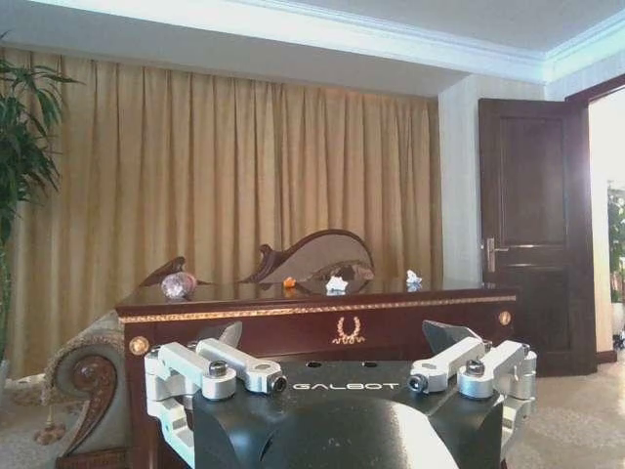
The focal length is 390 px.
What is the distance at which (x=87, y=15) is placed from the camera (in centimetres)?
214.3

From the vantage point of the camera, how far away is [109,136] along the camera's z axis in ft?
9.250

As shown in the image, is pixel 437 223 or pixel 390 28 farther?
pixel 437 223

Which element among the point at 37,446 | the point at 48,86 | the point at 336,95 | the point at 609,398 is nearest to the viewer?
the point at 37,446

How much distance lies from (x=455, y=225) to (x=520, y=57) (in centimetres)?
142.0

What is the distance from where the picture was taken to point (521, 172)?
9.076 feet

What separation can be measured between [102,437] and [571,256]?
3.079 m

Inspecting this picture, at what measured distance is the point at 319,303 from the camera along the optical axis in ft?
3.419

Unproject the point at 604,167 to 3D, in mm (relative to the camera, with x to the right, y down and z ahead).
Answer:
(2341, -579, 3065)

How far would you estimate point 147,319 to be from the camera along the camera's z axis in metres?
0.912

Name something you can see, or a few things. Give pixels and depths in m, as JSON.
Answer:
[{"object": "bottle", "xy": [179, 284], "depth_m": 0.981}]

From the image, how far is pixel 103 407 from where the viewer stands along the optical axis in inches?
58.67

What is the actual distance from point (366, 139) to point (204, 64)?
1.517 meters

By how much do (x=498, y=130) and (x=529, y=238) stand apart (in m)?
0.814

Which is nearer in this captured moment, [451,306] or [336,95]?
[451,306]

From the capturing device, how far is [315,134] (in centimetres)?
336.1

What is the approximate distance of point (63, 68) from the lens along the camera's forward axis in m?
2.734

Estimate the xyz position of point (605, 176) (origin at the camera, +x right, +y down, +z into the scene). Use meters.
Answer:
(2.354, -0.509, 3.072)
